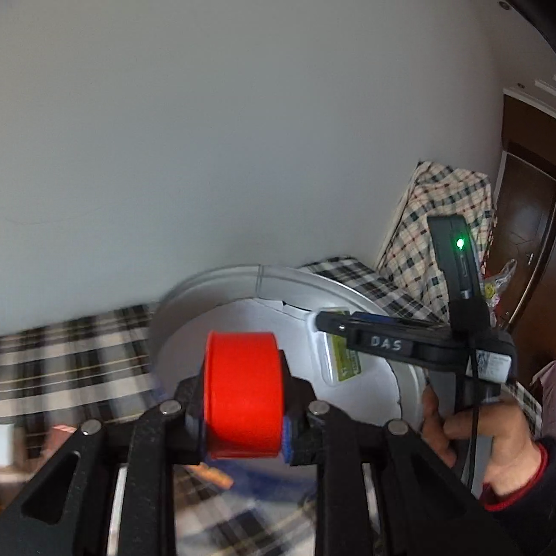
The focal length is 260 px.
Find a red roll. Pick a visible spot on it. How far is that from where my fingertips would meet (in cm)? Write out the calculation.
Where the fingertips would meet: at (244, 360), depth ≈ 13.1 cm
Red roll: at (243, 393), depth ≈ 8.1 cm
Ahead = object depth − fingertip depth = 8.1 − 13.1 = -5.0 cm
Right of the fingertips ≈ 0.0 cm
Down from the fingertips ≈ -0.2 cm
Straight-line distance = √(ahead² + right² + down²) = √((-5.0)² + 0.0² + (-0.2)²) = 5.0 cm
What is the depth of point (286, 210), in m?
0.396
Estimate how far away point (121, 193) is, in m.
0.247
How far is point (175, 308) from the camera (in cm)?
25.9
